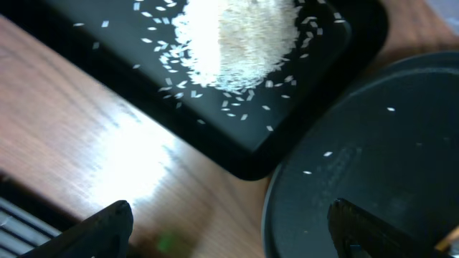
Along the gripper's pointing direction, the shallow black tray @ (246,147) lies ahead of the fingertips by fourteen centimetres.
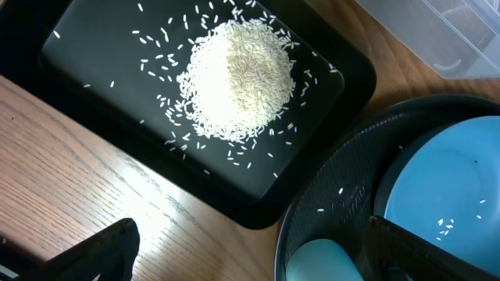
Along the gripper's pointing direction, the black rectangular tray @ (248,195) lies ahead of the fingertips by fourteen centimetres.
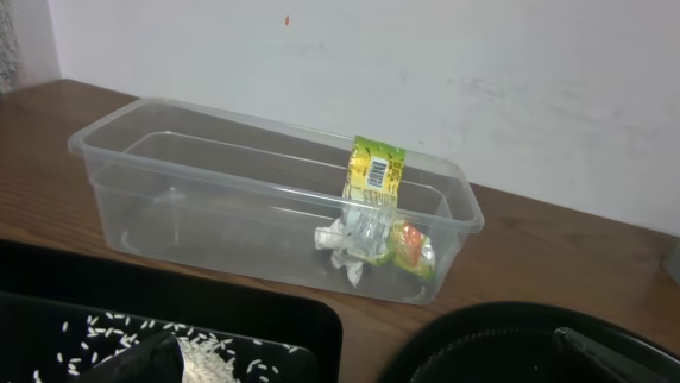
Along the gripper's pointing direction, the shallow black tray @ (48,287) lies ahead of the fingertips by fifteen centimetres.
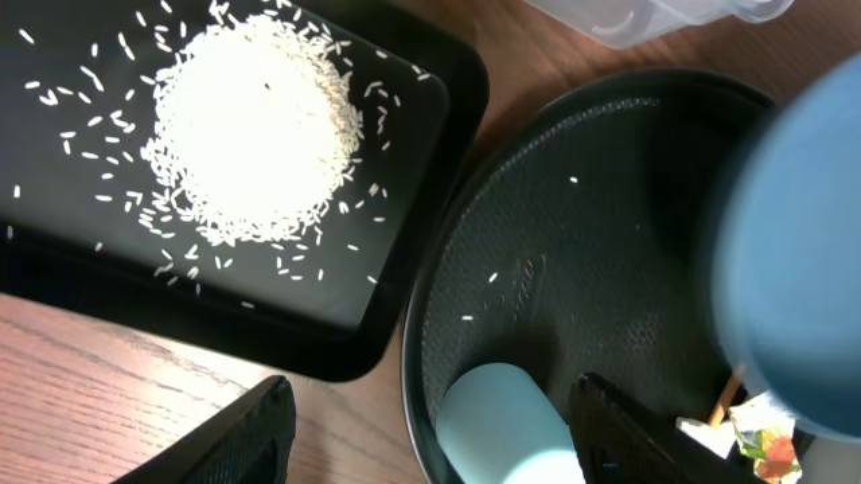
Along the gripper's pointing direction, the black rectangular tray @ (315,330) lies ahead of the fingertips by fourteen centimetres.
